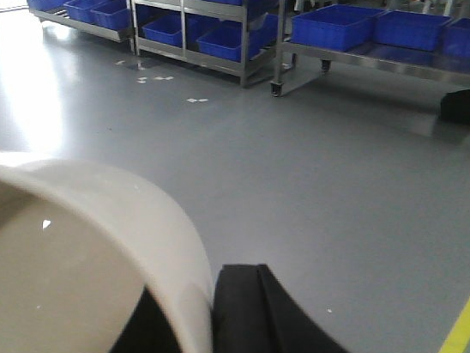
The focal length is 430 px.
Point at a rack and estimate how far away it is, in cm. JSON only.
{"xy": [430, 65], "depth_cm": 229.8}
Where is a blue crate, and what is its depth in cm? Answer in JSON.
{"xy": [411, 30], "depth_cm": 256.8}
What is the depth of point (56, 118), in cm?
276.5
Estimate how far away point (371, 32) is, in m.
2.735
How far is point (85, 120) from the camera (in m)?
2.712
